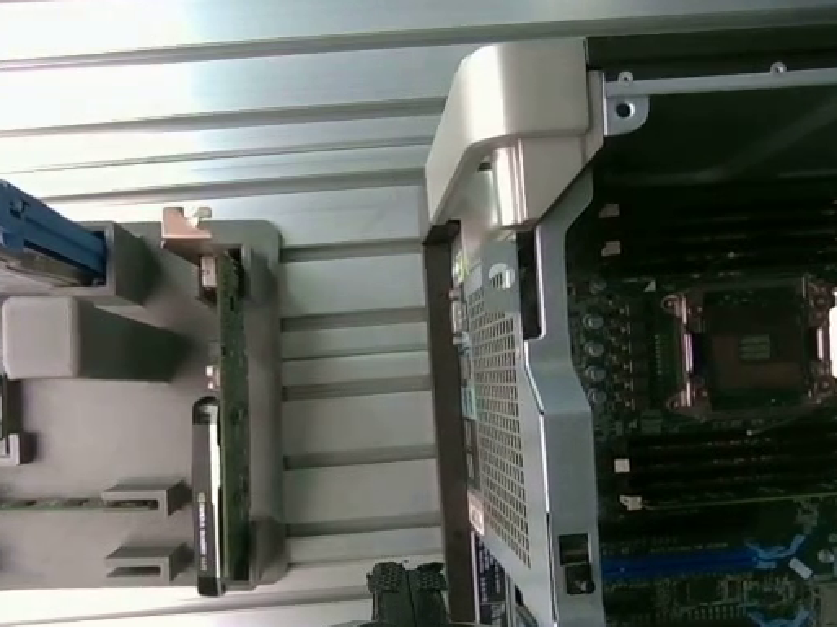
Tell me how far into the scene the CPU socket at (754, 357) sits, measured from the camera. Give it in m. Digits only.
0.354
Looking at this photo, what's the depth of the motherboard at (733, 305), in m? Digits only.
0.353
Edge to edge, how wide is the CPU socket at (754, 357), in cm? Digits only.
8.4
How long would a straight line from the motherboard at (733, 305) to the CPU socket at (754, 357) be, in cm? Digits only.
3.1
